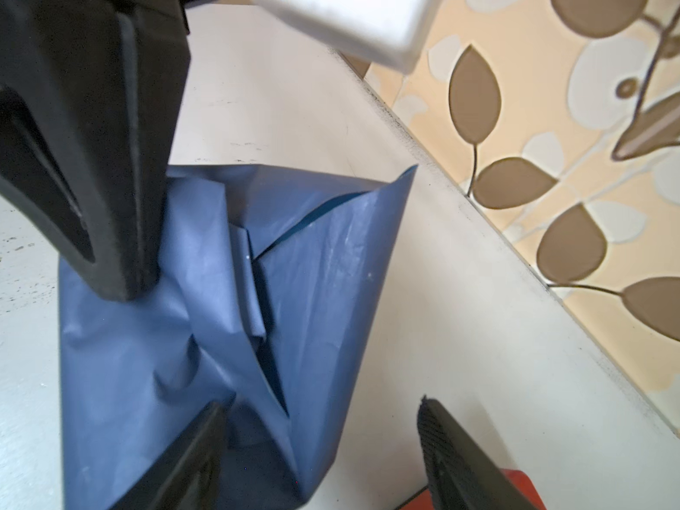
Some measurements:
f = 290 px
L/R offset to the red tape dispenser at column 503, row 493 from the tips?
It comes to 0.04 m right.
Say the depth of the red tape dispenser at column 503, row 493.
Estimated at 0.06 m.
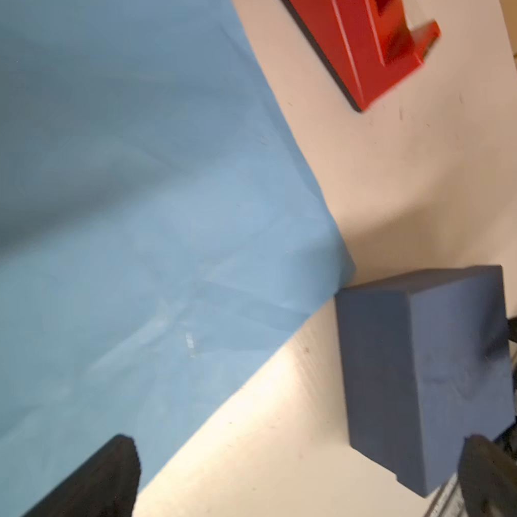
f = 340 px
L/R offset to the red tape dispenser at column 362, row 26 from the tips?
It comes to 0.05 m right.
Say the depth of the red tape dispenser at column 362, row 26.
Estimated at 0.24 m.
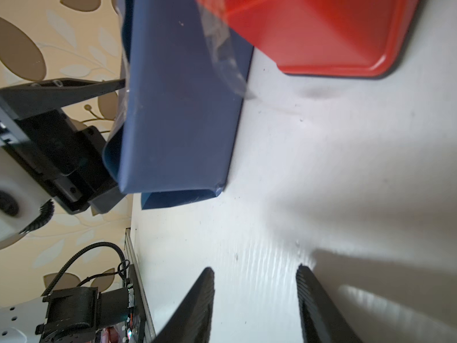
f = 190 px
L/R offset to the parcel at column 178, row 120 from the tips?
It comes to 0.05 m left.
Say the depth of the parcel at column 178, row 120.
Estimated at 0.13 m.
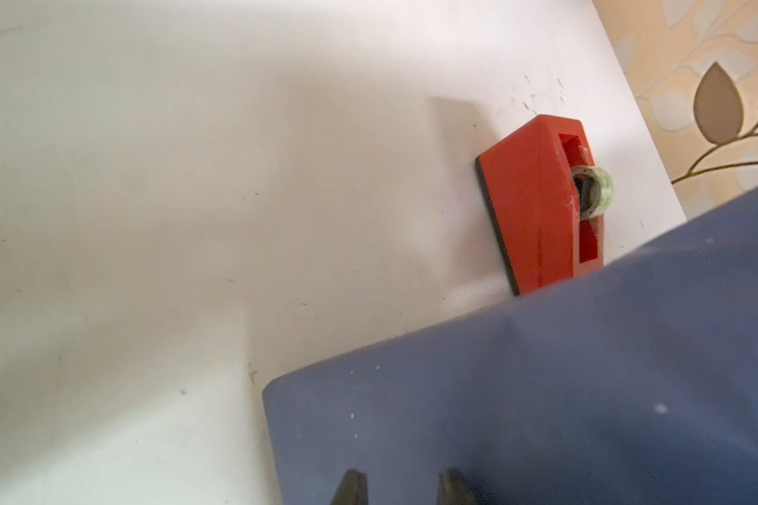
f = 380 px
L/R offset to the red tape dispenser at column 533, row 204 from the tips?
It comes to 0.09 m right.
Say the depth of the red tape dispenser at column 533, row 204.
Estimated at 0.28 m.
